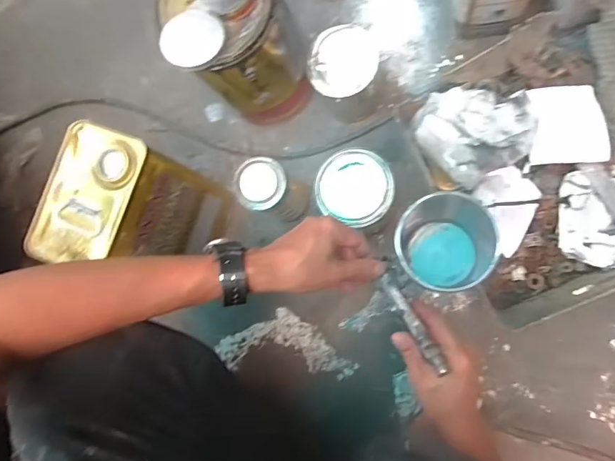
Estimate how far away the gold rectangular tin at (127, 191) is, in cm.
61.9
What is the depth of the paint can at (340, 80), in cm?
64.6
